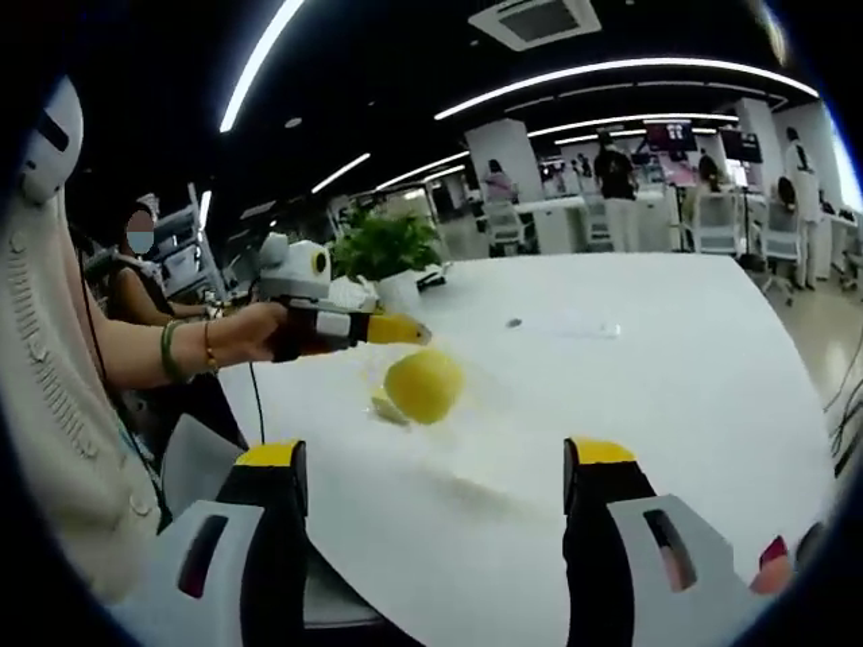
Is it true that the yellow silicone block @ (424, 383) is closer to the camera than the potted plant?
a. yes
b. no
a
To get the yellow silicone block @ (424, 383) sharp after focusing on the potted plant, would the focus have to move closer in?
a. yes
b. no
a
